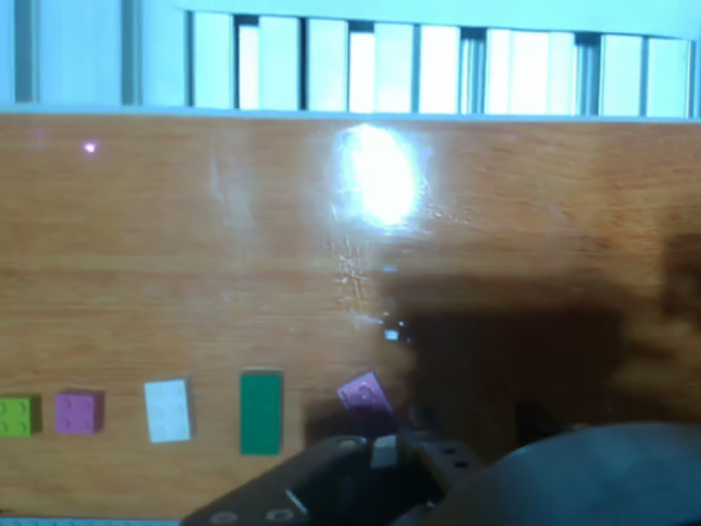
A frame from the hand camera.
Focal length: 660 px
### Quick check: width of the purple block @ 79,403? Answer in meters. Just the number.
0.018

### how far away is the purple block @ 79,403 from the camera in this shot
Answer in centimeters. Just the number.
26.8

